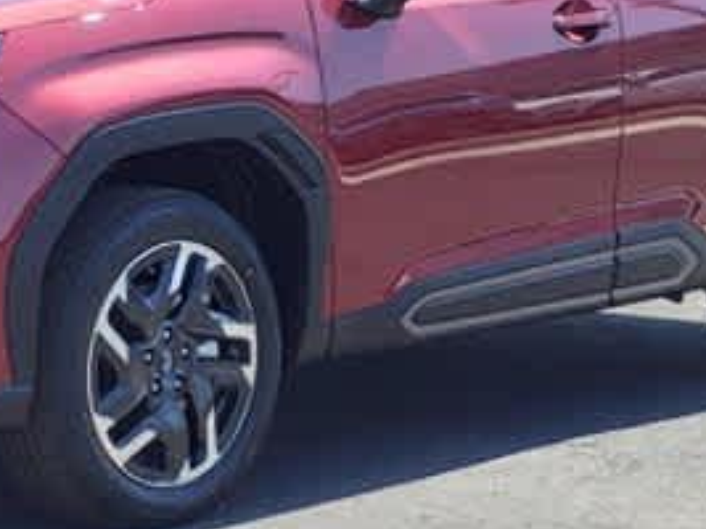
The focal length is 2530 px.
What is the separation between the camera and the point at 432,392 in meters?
7.61

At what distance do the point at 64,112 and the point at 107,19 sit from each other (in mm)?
271

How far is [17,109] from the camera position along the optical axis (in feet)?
17.3

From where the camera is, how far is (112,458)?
18.3 ft

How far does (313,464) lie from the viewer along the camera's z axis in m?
6.57

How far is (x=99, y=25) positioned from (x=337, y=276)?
3.01ft

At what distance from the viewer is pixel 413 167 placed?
6.16 metres

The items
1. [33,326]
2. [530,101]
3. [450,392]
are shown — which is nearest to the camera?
[33,326]

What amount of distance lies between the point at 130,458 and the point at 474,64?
137 centimetres

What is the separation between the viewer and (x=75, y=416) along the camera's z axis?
17.9ft

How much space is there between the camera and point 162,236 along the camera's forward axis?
5605mm

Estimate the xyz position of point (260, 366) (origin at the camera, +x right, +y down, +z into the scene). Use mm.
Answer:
(-215, 236, 5873)

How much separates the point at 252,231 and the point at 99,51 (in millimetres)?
786

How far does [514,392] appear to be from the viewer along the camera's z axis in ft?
24.9

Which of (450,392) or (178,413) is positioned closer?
(178,413)

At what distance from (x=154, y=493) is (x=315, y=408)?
1705mm

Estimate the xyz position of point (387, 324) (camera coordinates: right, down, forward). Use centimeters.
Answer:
(8, 15, 619)

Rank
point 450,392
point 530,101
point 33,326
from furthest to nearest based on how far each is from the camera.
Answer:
point 450,392 > point 530,101 > point 33,326

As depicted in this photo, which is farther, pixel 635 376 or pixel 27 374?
pixel 635 376

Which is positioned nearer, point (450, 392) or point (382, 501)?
point (382, 501)

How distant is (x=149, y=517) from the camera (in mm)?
5670

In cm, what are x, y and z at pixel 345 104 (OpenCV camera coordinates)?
(-2, -38, 597)

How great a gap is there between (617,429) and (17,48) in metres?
2.42
